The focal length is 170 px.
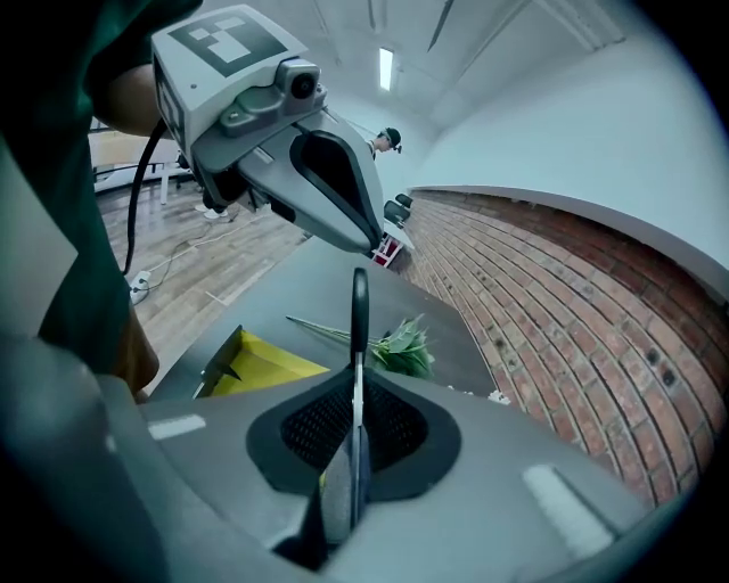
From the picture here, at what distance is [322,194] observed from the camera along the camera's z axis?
0.314 ft

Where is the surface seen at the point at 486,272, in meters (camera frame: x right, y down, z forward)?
(0.650, -0.080, 0.787)

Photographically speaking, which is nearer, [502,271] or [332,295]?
[332,295]

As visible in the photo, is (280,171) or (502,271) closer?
(280,171)

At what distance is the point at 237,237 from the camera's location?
5.018 ft

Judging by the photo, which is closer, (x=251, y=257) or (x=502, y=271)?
(x=502, y=271)

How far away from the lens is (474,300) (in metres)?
0.795

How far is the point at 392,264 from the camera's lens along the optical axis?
205.7 cm

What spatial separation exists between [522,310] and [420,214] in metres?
2.103

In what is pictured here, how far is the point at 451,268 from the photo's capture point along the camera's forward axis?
1104 millimetres

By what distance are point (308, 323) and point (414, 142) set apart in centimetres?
454.9

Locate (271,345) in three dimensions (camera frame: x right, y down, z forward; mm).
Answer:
(-117, 74, 202)

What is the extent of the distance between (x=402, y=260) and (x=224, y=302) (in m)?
1.833

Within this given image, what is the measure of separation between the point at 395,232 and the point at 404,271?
424 mm

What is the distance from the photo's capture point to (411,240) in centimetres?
212.0

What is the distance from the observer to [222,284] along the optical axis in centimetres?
108.5

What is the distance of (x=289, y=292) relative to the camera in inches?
14.24

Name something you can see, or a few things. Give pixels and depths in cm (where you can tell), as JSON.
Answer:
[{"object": "scissors", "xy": [359, 298], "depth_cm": 11.8}, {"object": "brick wall", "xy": [568, 296]}, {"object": "yellow container", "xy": [268, 367], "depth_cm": 21.4}]
